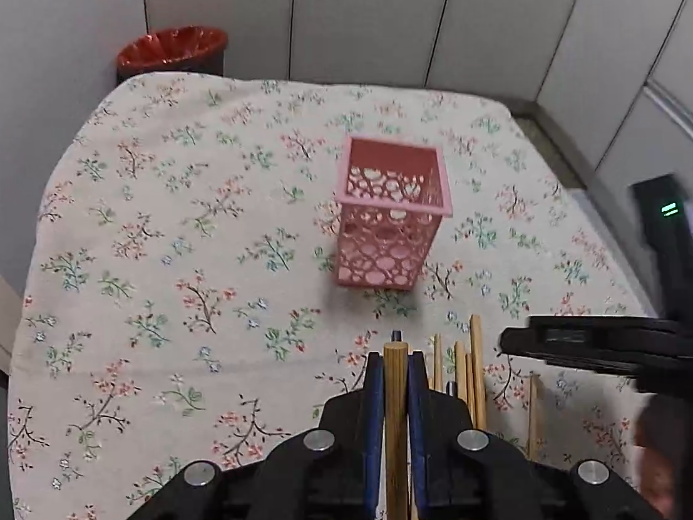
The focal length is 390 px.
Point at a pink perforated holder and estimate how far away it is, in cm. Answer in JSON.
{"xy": [390, 208], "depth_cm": 23.8}
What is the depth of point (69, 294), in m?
0.245
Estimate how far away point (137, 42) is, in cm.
61.3
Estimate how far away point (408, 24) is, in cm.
87.6
